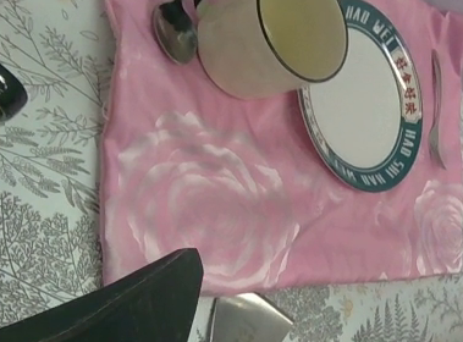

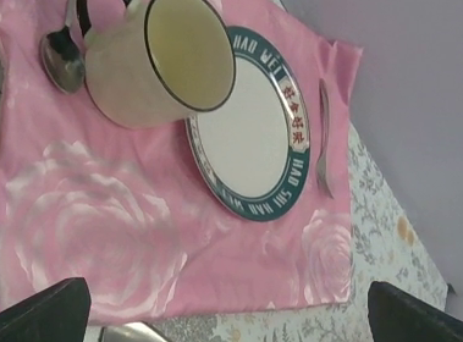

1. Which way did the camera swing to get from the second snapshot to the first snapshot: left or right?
Left.
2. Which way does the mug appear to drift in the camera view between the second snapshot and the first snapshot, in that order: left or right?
Right.
